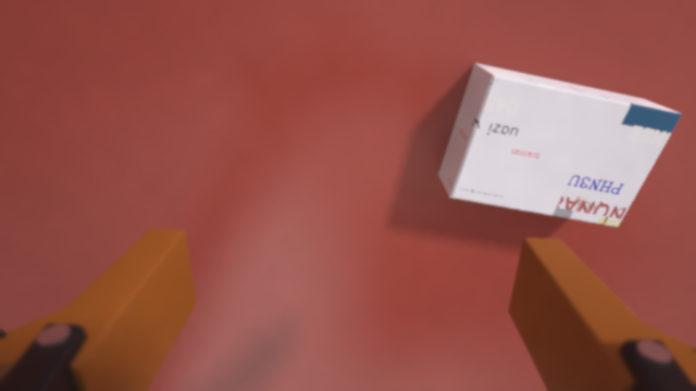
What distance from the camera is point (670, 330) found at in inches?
9.03

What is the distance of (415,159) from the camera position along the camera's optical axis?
182 millimetres

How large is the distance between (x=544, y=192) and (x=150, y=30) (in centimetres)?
16.3

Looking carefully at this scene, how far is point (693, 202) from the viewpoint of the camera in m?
0.193

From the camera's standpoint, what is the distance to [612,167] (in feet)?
0.522

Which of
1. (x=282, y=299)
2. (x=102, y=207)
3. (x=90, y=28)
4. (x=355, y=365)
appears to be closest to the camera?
(x=90, y=28)

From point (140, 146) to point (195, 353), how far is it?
0.401ft

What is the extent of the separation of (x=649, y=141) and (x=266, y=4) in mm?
149

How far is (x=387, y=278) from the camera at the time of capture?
211 mm

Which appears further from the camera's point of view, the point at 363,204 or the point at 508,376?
the point at 508,376

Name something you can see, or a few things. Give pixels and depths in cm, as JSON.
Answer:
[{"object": "box", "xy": [552, 146], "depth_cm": 15.5}]

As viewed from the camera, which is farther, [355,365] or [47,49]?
[355,365]

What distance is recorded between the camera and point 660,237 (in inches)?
7.94

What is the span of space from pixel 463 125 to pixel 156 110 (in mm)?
124

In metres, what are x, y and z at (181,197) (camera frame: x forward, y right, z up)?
(0.189, -0.075, -0.001)

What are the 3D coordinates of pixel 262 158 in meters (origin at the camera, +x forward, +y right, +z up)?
(0.181, -0.037, 0.016)

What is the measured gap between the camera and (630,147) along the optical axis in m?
0.155

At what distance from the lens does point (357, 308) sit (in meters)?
0.220
